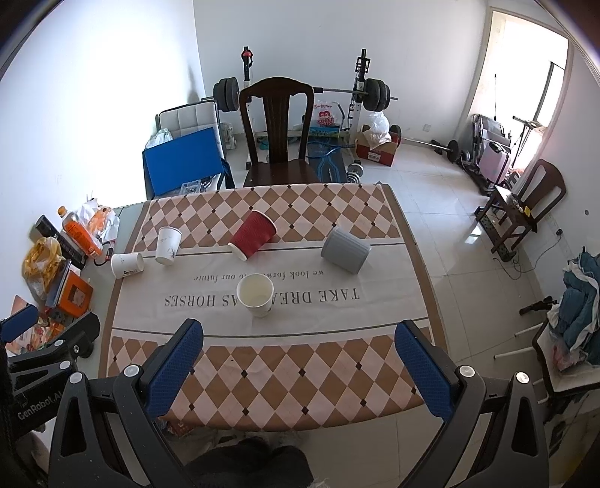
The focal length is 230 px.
<question>Verify: the spot at pixel (479, 338) has smaller depth from the camera than the spot at pixel (450, 154).</question>
<answer>Yes.</answer>
<question>depth of the spot at pixel (149, 223)
(Unit: m) Tell me briefly.</question>
<answer>Close to 0.673 m.</answer>
<question>For this image, determine the depth of the spot at pixel (315, 181). (Unit: m) Tell me briefly.</question>
<answer>Roughly 1.331 m.</answer>
<question>is the spot at pixel (419, 314) nearer to camera compared to the spot at pixel (283, 227)</question>
<answer>Yes.</answer>
<question>What depth does the camera see the spot at pixel (262, 92) at? (Unit: m) Tell me briefly.</question>
<answer>Estimated at 1.056 m.</answer>
<question>How far does the spot at pixel (283, 227) sit from the spot at pixel (315, 181)? (Unit: m) Tell me briefly.</question>
<answer>roughly 0.777 m</answer>
